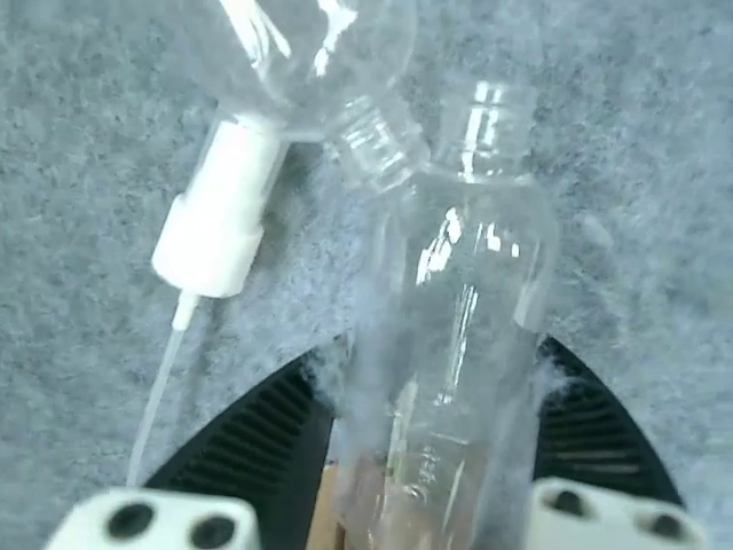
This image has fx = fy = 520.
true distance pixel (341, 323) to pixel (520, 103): 72 millimeters
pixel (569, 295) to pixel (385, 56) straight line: 77 millimeters
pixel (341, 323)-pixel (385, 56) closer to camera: pixel (385, 56)
